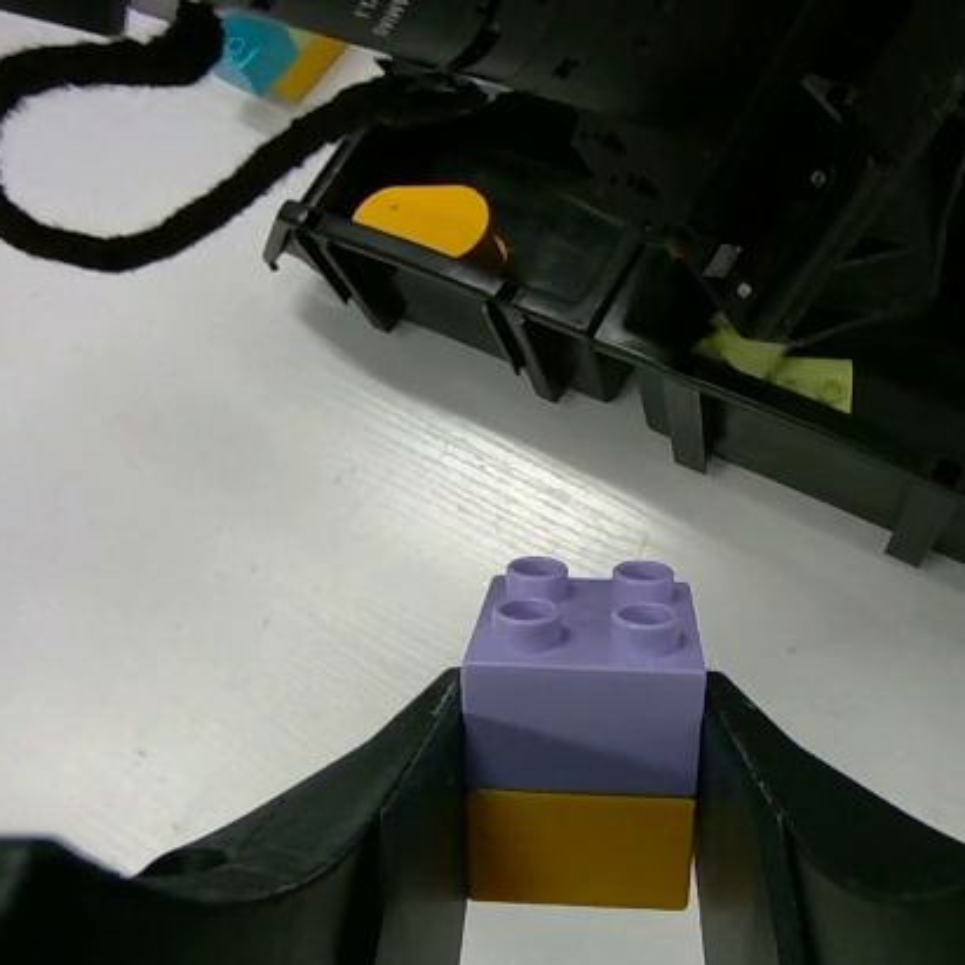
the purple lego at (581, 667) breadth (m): 0.031
